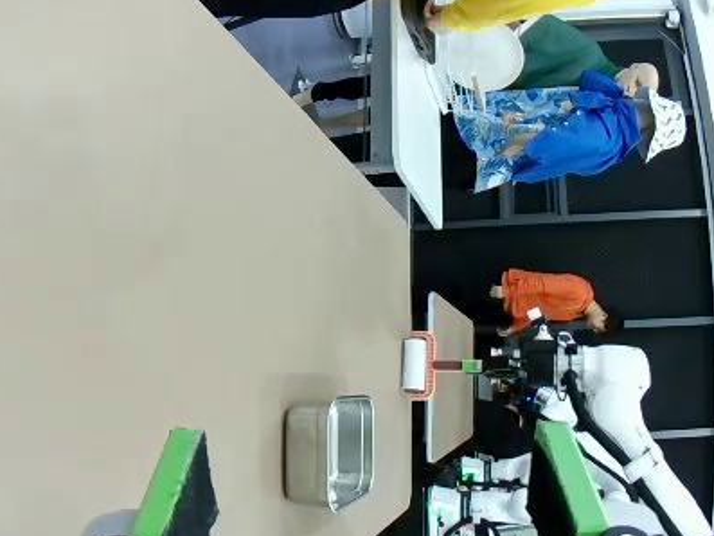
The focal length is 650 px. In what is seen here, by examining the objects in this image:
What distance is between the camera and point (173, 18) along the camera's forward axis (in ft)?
1.648

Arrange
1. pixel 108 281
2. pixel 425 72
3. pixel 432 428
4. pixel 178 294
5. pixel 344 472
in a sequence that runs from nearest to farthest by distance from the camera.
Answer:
pixel 108 281
pixel 178 294
pixel 344 472
pixel 425 72
pixel 432 428

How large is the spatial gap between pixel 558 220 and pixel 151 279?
3394mm

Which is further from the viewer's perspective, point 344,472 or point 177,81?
point 344,472

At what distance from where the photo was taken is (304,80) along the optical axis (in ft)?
9.091

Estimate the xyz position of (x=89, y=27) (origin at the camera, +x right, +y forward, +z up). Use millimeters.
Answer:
(-181, 397, 162)

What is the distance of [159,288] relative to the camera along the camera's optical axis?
480 millimetres

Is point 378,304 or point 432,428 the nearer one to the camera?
point 378,304

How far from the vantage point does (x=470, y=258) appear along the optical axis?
3.747m

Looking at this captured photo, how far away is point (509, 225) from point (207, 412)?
10.927 ft

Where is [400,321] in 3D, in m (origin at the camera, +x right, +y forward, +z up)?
(0.083, 1.259, -0.102)

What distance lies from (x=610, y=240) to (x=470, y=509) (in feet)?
6.196

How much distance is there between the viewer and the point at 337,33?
10.378 ft

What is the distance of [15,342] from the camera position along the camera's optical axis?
0.331m

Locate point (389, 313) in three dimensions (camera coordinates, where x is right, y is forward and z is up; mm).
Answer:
(58, 1175, -83)

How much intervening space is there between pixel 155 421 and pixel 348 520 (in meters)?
0.509

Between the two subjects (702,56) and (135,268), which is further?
(702,56)

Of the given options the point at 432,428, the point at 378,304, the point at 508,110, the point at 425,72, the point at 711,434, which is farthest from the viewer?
the point at 711,434

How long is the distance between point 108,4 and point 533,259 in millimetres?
3424

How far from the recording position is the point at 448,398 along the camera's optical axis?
2553 millimetres

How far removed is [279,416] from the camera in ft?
2.250

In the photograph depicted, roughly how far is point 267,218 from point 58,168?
321 mm

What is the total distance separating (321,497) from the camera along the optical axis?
657mm
